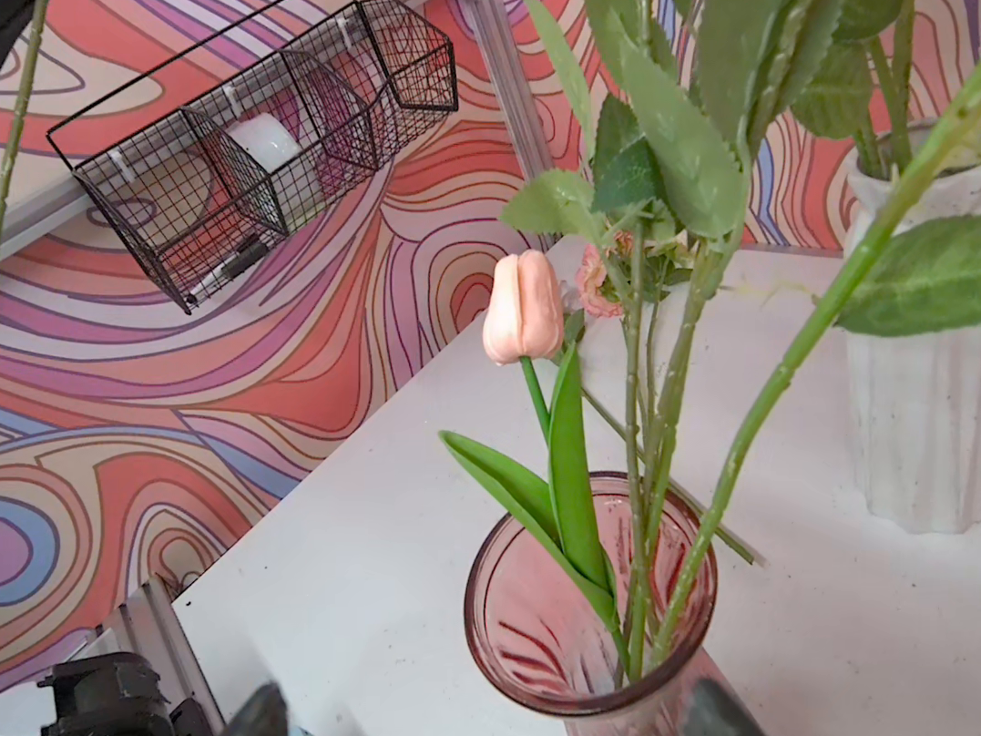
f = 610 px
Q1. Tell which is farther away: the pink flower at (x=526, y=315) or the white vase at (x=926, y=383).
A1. the white vase

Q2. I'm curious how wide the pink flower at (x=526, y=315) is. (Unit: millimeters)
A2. 30mm

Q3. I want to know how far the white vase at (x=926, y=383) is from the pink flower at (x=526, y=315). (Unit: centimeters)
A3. 24.9cm

